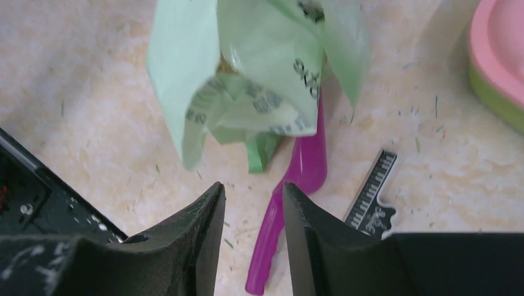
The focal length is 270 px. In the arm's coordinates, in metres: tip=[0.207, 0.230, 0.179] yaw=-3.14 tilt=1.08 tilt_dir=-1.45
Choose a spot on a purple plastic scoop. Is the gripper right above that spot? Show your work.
Purple plastic scoop: at (306, 174)
Where the gripper would land: (287, 196)
Offset right in the picture ≈ 0.024 m
Offset up in the picture ≈ 0.023 m
Picture right, in the arm's axes = (cos(yaw), sin(yaw)) = (cos(-3.14), sin(-3.14)) = (-1.000, -0.002)
Picture up, in the arm's axes = (-sin(yaw), cos(yaw)) = (0.002, -1.000)
Move = offset right * picture right + offset up * picture up = 0.024 * (-1.000, -0.002) + 0.023 * (0.002, -1.000) = (-0.024, -0.023) m
Goal = tip + move = (0.207, 0.230) + (-0.024, -0.023) = (0.183, 0.207) m
Distance to move = sqrt((-0.024)^2 + (-0.023)^2) = 0.033 m
Lined up (within 0.02 m)? 0.033 >= 0.02, so no
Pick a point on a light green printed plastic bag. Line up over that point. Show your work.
Light green printed plastic bag: at (239, 52)
Where the gripper would land: (287, 196)
Offset right in the picture ≈ -0.004 m
Offset up in the picture ≈ 0.069 m
Picture right, in the arm's axes = (cos(yaw), sin(yaw)) = (cos(-3.14), sin(-3.14)) = (-1.000, -0.002)
Picture up, in the arm's axes = (-sin(yaw), cos(yaw)) = (0.002, -1.000)
Move = offset right * picture right + offset up * picture up = -0.004 * (-1.000, -0.002) + 0.069 * (0.002, -1.000) = (0.004, -0.069) m
Goal = tip + move = (0.207, 0.230) + (0.004, -0.069) = (0.211, 0.161) m
Distance to move = sqrt(0.004^2 + (-0.069)^2) = 0.069 m
Lined up before the move (within 0.02 m)? 0.069 >= 0.02, so no
